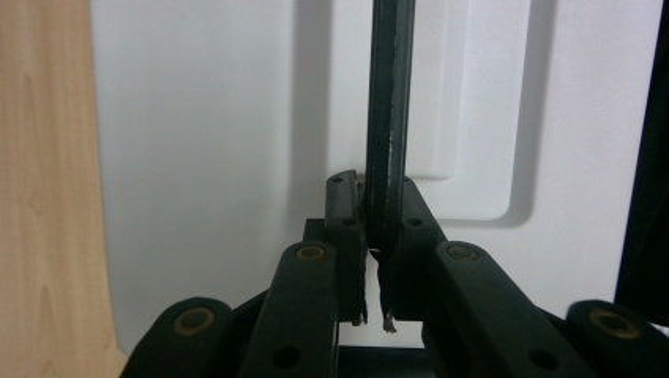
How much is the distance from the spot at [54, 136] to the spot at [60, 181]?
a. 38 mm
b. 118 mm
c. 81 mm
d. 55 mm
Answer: a
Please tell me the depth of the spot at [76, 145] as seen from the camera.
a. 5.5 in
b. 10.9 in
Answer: b
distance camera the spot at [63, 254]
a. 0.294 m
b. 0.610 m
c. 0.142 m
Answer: a
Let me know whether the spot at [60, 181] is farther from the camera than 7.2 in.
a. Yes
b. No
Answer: a
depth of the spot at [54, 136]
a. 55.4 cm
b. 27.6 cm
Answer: b
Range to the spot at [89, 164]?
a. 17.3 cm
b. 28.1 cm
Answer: b
